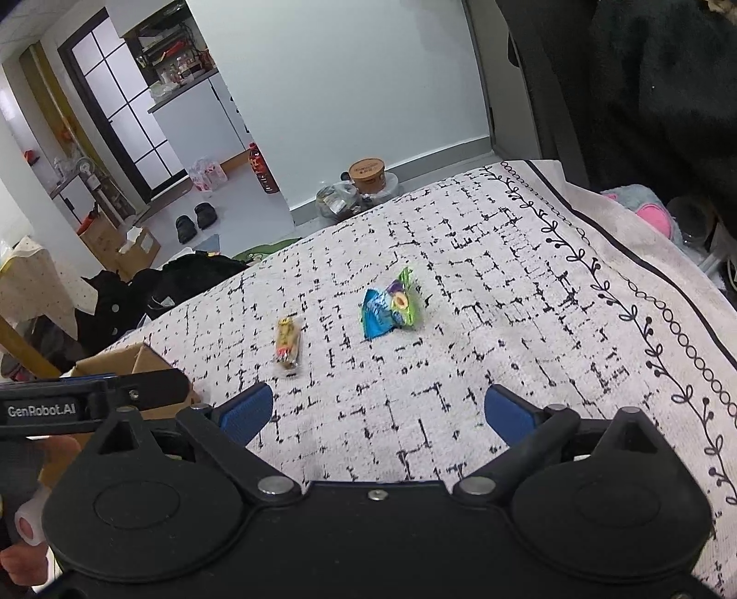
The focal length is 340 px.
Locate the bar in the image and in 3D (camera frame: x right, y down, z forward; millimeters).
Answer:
[288, 346], at (-85, 40, 318)

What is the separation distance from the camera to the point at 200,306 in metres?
0.428

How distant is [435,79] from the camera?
1124 millimetres

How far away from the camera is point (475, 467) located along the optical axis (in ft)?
0.681

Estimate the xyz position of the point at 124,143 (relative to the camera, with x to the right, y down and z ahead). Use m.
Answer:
(-2.258, -1.429, 2.204)

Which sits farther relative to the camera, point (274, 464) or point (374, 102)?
point (374, 102)

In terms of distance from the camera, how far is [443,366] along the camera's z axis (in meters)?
0.264

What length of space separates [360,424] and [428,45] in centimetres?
132.5

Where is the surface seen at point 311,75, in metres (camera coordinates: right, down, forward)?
(-0.241, -0.833, 1.041)

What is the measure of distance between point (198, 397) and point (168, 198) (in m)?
2.854

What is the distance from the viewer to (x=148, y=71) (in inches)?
72.20

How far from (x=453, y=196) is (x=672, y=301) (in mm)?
268

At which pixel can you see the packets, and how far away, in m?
(390, 308), 0.289 m

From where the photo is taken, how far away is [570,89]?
0.796 feet

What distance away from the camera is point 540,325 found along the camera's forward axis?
0.255m

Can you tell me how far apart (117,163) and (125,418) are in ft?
11.166

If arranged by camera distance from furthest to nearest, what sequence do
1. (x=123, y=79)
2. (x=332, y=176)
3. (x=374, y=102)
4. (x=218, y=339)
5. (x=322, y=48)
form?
(x=123, y=79), (x=332, y=176), (x=374, y=102), (x=322, y=48), (x=218, y=339)

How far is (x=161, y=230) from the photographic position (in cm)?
202.0

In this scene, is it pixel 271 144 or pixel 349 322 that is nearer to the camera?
pixel 349 322
